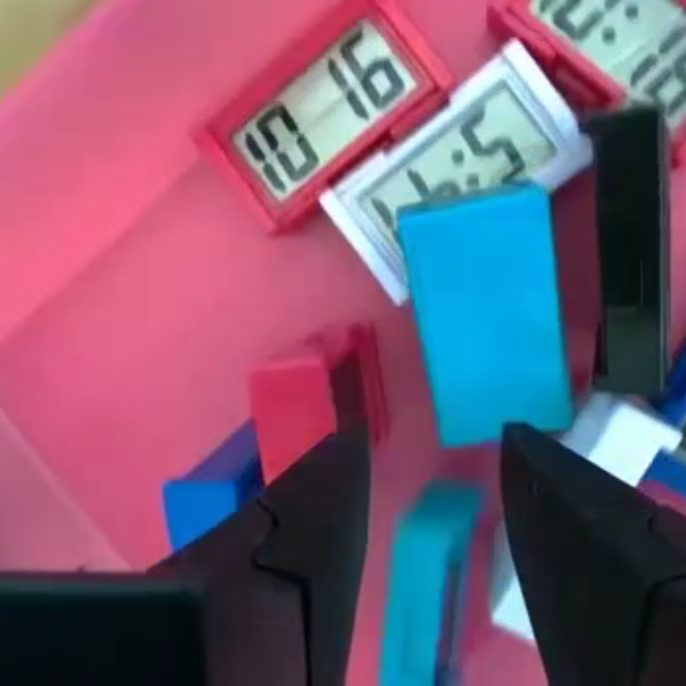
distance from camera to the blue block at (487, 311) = 14.7cm.
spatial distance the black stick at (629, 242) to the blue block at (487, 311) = 3.4cm.
